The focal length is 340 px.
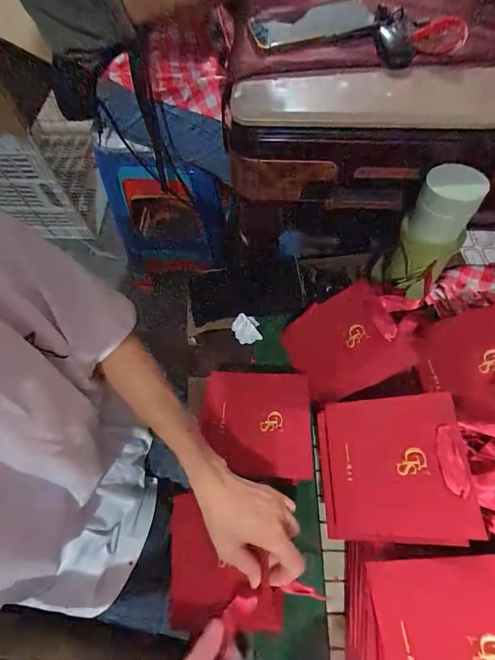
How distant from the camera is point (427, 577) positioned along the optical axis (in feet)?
1.092

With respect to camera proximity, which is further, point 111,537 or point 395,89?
point 111,537

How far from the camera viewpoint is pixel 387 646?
32.1 centimetres

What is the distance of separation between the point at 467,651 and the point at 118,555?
42.4 centimetres

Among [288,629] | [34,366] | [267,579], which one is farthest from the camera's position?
[288,629]

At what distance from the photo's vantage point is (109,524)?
0.482 metres

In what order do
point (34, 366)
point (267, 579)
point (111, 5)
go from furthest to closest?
point (111, 5) > point (267, 579) > point (34, 366)

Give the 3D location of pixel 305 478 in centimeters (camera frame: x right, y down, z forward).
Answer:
(7.4, 18.7, 43.1)

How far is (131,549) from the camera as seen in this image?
1.616 ft

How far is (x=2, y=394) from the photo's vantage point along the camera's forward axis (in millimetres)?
263

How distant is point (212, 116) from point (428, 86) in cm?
40.4

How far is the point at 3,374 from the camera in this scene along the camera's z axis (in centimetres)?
26.5

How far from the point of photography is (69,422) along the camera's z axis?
1.119 ft

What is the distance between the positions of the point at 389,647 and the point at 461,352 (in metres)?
0.336

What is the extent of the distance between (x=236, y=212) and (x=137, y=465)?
16.79 inches

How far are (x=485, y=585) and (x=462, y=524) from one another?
5.3 cm

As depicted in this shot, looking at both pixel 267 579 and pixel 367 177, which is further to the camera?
pixel 367 177

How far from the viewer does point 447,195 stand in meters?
0.389

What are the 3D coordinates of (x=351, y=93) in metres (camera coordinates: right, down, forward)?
(0.129, -0.294, 0.425)

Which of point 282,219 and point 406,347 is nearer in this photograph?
point 406,347

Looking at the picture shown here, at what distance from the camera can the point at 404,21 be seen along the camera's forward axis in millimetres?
418

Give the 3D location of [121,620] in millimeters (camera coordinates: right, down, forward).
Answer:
(-179, 412, 485)

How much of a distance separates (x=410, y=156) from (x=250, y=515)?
0.455 m
